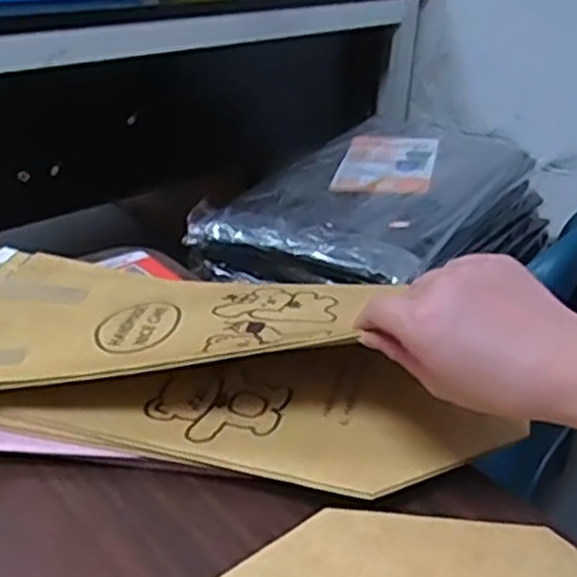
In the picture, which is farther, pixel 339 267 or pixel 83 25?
pixel 83 25

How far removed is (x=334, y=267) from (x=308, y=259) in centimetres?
3.7

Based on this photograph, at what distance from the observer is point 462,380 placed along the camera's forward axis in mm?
408

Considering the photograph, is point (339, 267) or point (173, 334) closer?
point (173, 334)

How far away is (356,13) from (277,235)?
73.6cm

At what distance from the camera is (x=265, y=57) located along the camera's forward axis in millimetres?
1905

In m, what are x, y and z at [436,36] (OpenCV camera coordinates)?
(0.325, -0.548, 1.635)

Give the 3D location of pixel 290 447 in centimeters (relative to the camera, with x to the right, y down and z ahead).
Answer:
(0.2, 10.1, 49.5)

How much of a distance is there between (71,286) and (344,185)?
0.534 metres

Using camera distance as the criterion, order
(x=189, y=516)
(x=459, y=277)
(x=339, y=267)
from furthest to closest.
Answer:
1. (x=339, y=267)
2. (x=189, y=516)
3. (x=459, y=277)

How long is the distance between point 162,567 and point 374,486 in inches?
5.17

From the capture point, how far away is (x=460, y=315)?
0.404m

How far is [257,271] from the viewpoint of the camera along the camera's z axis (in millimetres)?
1035

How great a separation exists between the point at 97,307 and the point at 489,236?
2.109 ft

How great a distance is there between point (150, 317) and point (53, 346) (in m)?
0.077

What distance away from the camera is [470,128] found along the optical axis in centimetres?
173.4

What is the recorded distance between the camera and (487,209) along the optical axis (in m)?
1.075

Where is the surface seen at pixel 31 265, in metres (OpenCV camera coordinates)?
(-0.220, -0.021, 0.683)

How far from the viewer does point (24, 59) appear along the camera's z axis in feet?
3.637

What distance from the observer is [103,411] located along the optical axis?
51.4 centimetres

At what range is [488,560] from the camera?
1.402 ft

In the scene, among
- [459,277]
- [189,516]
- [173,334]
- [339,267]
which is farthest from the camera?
[339,267]
